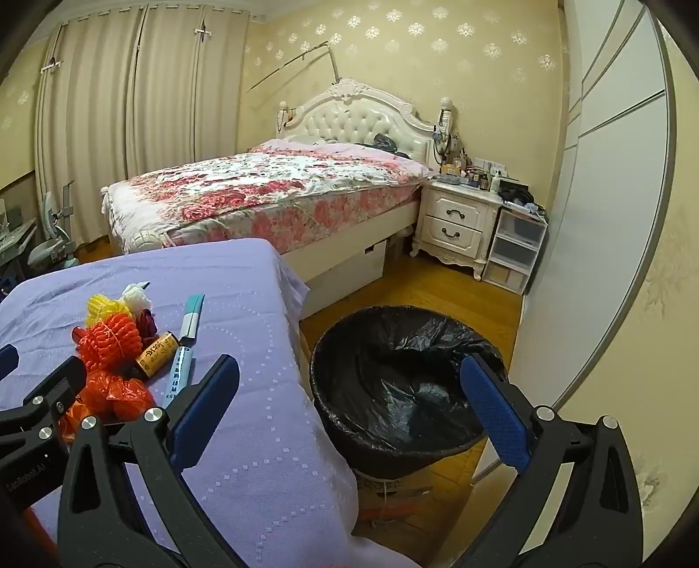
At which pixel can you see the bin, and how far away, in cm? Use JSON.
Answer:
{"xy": [393, 372], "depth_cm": 43.2}

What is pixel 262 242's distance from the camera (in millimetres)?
471

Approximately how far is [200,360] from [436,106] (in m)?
2.24

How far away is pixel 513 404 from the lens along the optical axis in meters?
0.07

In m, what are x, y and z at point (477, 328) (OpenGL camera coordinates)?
(0.652, -0.239, -1.264)

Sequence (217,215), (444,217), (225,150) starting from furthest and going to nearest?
(225,150)
(444,217)
(217,215)

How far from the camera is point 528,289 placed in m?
1.53

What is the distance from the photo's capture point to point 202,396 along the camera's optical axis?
7.2 centimetres

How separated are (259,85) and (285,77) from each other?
45.8 centimetres

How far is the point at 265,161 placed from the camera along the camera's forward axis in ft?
5.31

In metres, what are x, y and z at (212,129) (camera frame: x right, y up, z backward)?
(-1.586, 1.748, -2.440)

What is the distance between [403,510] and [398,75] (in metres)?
2.63

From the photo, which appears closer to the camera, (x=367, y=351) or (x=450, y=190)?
(x=367, y=351)

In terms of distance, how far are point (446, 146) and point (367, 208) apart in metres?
1.05

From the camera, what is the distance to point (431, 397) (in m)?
0.40

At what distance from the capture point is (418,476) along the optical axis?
0.41m

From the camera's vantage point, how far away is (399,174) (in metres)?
1.39

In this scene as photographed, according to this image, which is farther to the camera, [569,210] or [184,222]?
[569,210]
